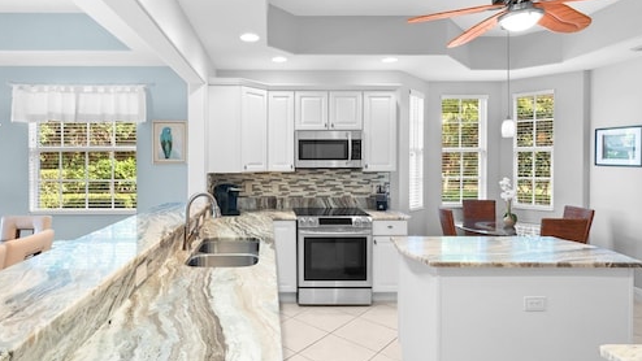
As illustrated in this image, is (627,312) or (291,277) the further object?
(291,277)

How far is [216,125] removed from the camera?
12.9ft

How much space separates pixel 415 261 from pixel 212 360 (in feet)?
4.96

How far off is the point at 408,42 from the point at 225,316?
10.6 feet

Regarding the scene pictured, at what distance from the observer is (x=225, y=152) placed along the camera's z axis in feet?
13.0

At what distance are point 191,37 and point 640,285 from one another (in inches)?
196

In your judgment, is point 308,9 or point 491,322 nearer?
point 491,322

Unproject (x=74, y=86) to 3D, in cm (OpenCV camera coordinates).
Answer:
(-279, -107, 423)

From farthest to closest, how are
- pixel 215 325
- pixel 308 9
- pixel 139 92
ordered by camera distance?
pixel 139 92 > pixel 308 9 > pixel 215 325

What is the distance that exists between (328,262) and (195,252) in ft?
5.21

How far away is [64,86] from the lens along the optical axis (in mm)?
4211

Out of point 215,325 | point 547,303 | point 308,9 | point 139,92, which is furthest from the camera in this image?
point 139,92

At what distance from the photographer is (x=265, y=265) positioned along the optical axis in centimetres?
210

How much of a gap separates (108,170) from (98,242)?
9.89ft

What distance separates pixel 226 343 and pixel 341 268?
264cm

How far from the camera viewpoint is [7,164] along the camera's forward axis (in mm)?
4288

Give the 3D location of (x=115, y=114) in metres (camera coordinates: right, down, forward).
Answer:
(-2.34, -0.75, 4.24)

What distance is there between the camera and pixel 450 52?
151 inches

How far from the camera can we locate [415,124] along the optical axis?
4.68 metres

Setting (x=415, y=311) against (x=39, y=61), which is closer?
(x=415, y=311)

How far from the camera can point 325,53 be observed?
3.74 m

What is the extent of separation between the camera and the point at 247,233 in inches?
118

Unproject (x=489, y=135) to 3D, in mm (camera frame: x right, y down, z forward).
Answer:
(2251, -604, 4961)
